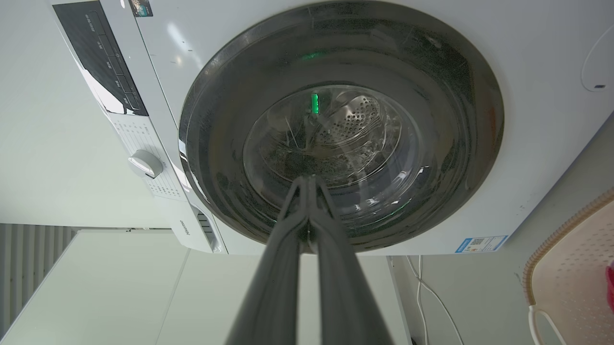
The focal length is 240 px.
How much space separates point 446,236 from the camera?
545 mm

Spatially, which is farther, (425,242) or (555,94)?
(425,242)

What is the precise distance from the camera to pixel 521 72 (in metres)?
0.317

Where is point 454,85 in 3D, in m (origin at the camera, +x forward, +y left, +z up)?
(0.308, -0.196, 0.113)

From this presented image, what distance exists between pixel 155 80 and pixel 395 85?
35.1cm

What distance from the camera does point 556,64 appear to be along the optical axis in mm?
312

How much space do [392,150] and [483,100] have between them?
0.486 ft

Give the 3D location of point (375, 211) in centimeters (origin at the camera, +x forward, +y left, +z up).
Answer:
(49.2, -14.5, -8.3)

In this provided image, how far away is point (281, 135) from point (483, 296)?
763 mm

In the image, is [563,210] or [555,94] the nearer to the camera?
[555,94]

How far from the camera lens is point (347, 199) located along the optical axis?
0.519 m

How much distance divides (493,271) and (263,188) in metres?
0.678

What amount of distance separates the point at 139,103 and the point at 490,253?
0.905m

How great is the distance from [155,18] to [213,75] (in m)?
0.100

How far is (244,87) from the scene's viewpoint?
1.032 feet

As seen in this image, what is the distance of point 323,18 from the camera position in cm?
26.5

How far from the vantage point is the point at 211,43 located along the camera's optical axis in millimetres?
295

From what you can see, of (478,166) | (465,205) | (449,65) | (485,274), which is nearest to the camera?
(449,65)

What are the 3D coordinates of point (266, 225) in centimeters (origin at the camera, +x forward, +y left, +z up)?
(47.8, 7.8, -11.0)

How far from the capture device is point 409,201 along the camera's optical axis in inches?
17.33

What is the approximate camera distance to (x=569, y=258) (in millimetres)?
359

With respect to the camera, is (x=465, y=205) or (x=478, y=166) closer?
(x=478, y=166)

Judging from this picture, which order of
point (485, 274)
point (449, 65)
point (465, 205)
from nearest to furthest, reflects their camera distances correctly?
point (449, 65) → point (465, 205) → point (485, 274)
